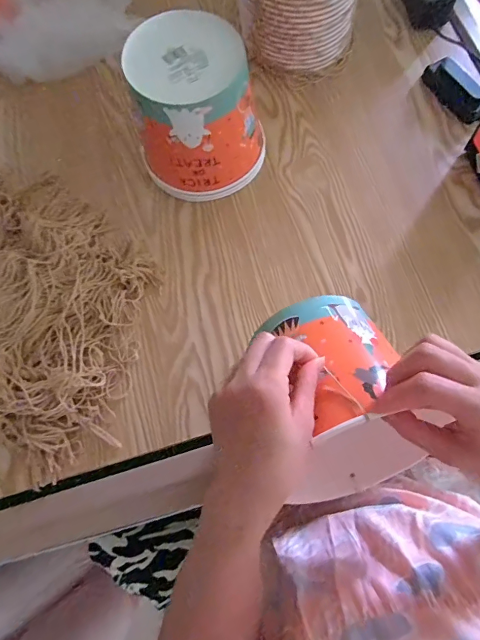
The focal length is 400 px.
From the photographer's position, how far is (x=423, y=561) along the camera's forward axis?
0.33 m

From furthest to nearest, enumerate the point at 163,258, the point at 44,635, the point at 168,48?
the point at 44,635 → the point at 163,258 → the point at 168,48

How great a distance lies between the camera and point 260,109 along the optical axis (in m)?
0.58

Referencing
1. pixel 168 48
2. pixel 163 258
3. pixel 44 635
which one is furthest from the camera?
pixel 44 635

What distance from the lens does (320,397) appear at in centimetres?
29.9

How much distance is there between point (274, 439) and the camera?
0.846 feet

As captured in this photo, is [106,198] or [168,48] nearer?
[168,48]

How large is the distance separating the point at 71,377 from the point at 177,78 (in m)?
0.33

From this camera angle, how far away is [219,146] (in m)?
0.47

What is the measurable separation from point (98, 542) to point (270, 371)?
1.611 feet

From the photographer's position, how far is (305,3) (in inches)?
19.43

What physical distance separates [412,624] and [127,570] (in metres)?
0.44

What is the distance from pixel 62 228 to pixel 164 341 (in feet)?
0.59

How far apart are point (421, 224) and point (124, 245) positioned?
1.264ft

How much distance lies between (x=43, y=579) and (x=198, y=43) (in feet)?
2.68

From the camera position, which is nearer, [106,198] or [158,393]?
[158,393]

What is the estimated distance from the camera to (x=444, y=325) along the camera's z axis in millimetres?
465

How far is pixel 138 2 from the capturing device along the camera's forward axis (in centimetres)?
62.8

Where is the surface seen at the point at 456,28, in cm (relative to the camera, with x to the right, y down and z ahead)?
(34.5, -46.4, 60.7)

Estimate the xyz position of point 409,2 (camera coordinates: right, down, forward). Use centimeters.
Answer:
(27.3, -51.0, 61.7)

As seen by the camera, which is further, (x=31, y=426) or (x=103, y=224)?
(x=103, y=224)

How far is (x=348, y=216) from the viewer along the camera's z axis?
522 millimetres

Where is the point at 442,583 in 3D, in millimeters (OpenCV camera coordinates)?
(153, 198, 296)
